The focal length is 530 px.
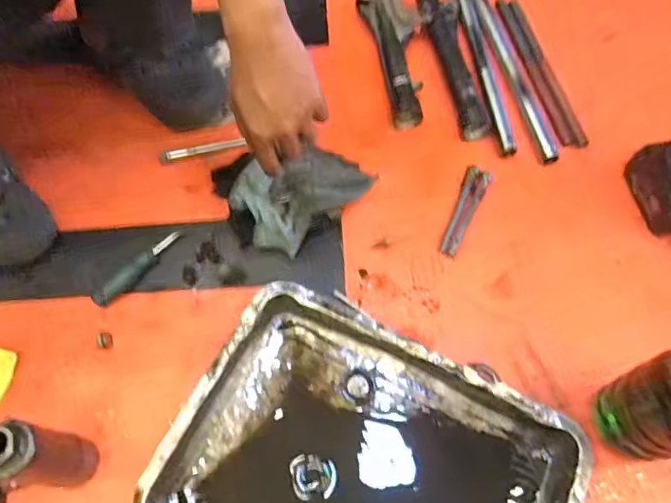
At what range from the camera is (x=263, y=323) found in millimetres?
611

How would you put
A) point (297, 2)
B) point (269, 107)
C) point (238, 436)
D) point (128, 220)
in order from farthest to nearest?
point (297, 2) → point (128, 220) → point (238, 436) → point (269, 107)

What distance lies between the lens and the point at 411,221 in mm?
700

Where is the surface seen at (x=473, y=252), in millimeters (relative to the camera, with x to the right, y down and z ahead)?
(177, 1, 682)

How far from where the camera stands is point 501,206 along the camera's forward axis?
2.343 ft

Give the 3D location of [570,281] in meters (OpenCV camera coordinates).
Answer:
(0.292, 0.037, 0.664)

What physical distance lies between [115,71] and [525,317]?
0.699 meters

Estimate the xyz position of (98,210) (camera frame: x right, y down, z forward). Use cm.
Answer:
(-33.0, -5.7, 73.3)

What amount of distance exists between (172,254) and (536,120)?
0.547 m

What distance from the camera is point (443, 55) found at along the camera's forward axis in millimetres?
816

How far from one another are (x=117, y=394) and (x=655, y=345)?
0.621 meters

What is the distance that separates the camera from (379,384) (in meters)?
0.600

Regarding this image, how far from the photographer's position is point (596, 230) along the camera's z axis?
70.0 centimetres

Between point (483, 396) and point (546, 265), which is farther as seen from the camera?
point (546, 265)

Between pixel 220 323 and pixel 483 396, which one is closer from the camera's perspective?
pixel 483 396

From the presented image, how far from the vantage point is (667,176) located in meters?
0.668

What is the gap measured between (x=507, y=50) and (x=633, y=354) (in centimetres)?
50.4

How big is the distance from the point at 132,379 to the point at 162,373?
0.035 metres

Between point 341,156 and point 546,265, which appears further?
point 341,156

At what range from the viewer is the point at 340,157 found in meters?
0.745

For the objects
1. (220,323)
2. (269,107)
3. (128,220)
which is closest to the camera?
(269,107)

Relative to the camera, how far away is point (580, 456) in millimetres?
532

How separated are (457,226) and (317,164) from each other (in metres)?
0.209
